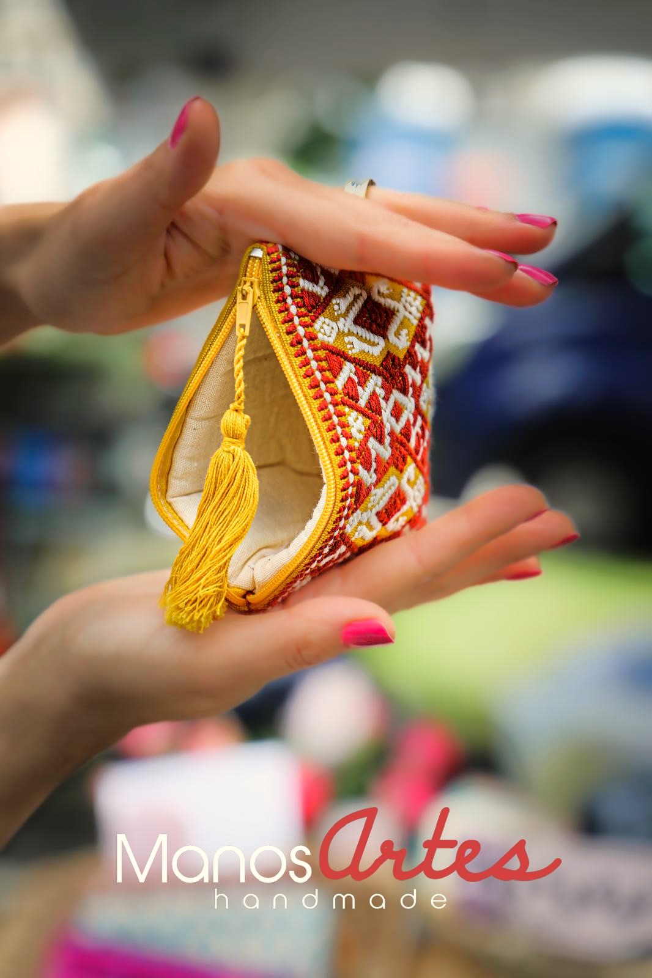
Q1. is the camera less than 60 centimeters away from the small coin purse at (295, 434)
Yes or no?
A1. yes

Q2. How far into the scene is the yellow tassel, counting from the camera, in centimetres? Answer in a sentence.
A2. The estimated depth of the yellow tassel from the camera is 33.5 centimeters.

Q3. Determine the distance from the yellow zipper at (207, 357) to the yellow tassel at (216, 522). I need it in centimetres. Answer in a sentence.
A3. The yellow zipper at (207, 357) and the yellow tassel at (216, 522) are 5.3 centimeters apart.

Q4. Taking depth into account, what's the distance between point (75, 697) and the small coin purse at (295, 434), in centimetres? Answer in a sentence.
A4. distance from point (75, 697) to the small coin purse at (295, 434) is roughly 11.4 centimeters

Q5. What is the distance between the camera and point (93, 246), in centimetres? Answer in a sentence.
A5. The z-distance from the camera to point (93, 246) is 35.8 centimeters.

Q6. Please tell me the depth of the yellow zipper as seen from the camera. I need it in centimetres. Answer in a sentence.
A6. The z-distance from the camera to the yellow zipper is 34.9 centimeters.

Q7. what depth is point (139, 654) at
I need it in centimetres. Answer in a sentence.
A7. Along the camera's viewing axis, point (139, 654) is 35.6 centimeters out.

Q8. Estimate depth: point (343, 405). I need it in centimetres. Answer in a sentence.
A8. In camera coordinates, point (343, 405) has a depth of 34.4 centimeters.

